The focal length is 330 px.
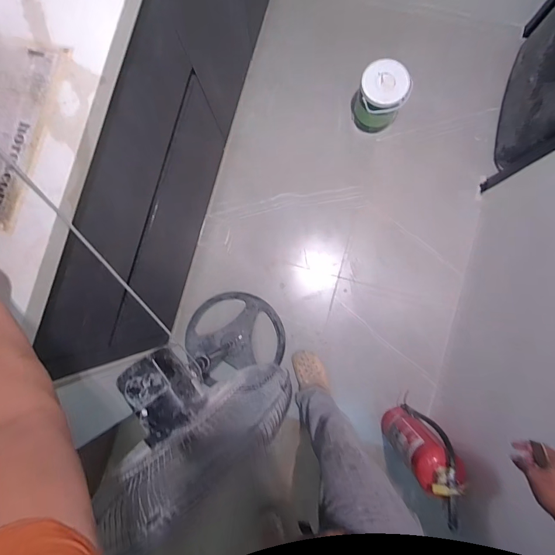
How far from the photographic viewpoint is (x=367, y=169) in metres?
1.386

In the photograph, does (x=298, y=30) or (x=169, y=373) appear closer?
(x=169, y=373)

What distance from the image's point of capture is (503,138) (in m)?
1.324

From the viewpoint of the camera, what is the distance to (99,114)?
588 millimetres

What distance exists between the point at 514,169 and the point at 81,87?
1376mm

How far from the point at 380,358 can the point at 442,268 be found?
0.424m

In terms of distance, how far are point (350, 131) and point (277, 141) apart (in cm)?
31.3

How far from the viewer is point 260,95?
141.6 centimetres

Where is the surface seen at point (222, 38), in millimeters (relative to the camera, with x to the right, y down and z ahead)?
(-175, -755, 1050)

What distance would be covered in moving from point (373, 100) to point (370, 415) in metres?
1.206

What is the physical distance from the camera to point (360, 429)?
1342mm

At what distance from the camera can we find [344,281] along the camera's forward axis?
1380 mm

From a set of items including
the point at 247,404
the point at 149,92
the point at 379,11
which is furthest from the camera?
the point at 379,11

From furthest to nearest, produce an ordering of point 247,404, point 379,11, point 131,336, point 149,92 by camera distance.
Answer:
point 379,11, point 247,404, point 131,336, point 149,92

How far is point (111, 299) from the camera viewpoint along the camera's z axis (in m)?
0.846

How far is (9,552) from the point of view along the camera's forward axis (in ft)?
0.755

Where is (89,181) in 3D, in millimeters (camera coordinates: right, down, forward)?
(-345, -175, 608)

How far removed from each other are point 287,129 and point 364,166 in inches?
13.93

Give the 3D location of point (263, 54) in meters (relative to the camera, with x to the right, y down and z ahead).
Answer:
(-0.064, -1.003, 1.491)

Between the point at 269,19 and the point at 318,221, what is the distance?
981 millimetres

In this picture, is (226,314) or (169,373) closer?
(169,373)

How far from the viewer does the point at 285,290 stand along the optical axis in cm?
140.2

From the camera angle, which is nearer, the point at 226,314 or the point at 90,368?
the point at 90,368
